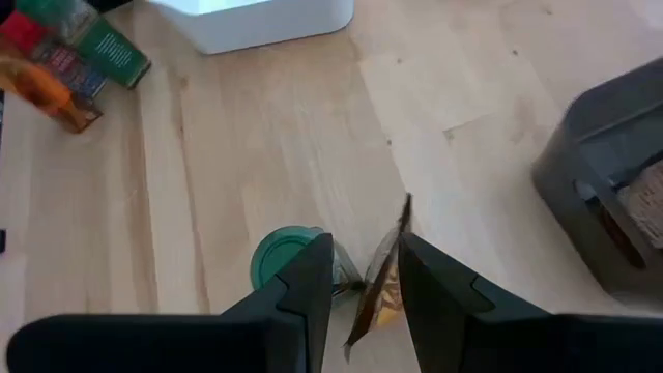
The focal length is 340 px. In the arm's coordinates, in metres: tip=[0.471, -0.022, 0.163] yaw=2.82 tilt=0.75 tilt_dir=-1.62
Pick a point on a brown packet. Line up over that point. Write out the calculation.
Brown packet: pixel (380, 298)
Spot straight below the gripper: (399, 283)
Gap right in the image ≈ -0.004 m
Gap up in the image ≈ -0.015 m
Image right, in the arm's axes = (cos(yaw), sin(yaw)) = (cos(2.82), sin(2.82)) = (-0.949, 0.316)
Image up, in the arm's axes = (-sin(yaw), cos(yaw)) = (-0.316, -0.949)
Move = gap right * image right + gap up * image up = -0.004 * (-0.949, 0.316) + (-0.015) * (-0.316, -0.949) = (0.009, 0.013) m
Goal = tip + move = (0.471, -0.022) + (0.009, 0.013) = (0.480, -0.009) m
Length of the move = sqrt(0.009^2 + 0.013^2) = 0.016 m
Already lined up (within 0.02 m)? 0.016 < 0.02, so yes
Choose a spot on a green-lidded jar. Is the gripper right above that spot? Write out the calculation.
Green-lidded jar: pixel (67, 16)
Spot straight below the gripper: (399, 283)
Gap right in the image ≈ -0.268 m
Gap up in the image ≈ 0.226 m
Image right, in the arm's axes = (cos(yaw), sin(yaw)) = (cos(2.82), sin(2.82)) = (-0.949, 0.316)
Image up, in the arm's axes = (-sin(yaw), cos(yaw)) = (-0.316, -0.949)
Move = gap right * image right + gap up * image up = -0.268 * (-0.949, 0.316) + 0.226 * (-0.316, -0.949) = (0.183, -0.299) m
Goal = tip + move = (0.471, -0.022) + (0.183, -0.299) = (0.654, -0.321) m
Length of the move = sqrt(0.183^2 + (-0.299)^2) = 0.351 m
Lined up (within 0.02 m)? 0.351 >= 0.02, so no
